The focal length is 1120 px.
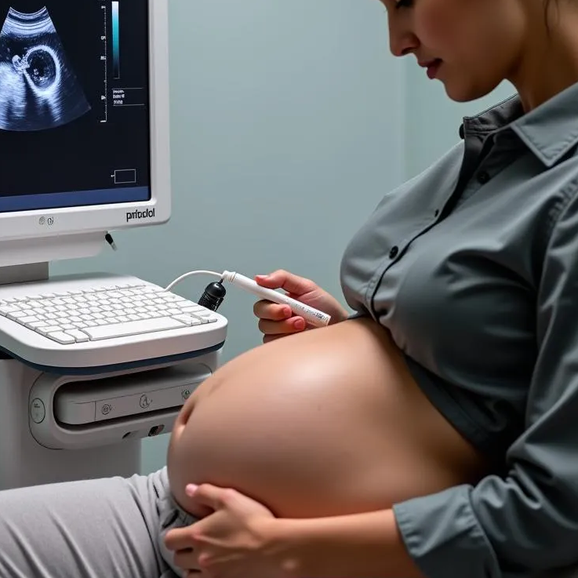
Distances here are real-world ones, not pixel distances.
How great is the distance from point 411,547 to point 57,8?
1.06 metres

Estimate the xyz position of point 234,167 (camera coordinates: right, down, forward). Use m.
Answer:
(-0.12, -0.27, 2.47)

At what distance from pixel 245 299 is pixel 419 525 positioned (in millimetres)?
1557

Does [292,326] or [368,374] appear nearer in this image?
[368,374]

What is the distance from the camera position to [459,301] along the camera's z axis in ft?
3.49

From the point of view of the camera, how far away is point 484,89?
1174 millimetres

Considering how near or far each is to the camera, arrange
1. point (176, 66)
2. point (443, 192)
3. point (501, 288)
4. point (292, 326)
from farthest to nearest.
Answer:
point (176, 66) → point (292, 326) → point (443, 192) → point (501, 288)

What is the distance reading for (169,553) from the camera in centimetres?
118

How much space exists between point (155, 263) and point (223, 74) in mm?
436

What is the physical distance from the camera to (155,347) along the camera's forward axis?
1.58m

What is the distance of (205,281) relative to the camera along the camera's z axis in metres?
2.45

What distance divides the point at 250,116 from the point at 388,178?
467mm

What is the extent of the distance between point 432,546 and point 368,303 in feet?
0.98

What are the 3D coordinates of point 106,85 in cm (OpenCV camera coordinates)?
(-29, -32, 177)

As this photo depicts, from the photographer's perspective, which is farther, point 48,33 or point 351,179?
point 351,179

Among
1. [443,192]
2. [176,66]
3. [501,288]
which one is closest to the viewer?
[501,288]

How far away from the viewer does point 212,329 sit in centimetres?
165

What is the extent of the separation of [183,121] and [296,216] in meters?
0.39

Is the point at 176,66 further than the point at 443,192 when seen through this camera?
Yes

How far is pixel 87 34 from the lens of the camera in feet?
5.69

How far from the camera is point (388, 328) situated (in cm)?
117

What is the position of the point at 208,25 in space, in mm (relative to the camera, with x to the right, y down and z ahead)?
(-171, -560, 2369)

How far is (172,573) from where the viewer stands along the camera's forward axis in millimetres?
1192
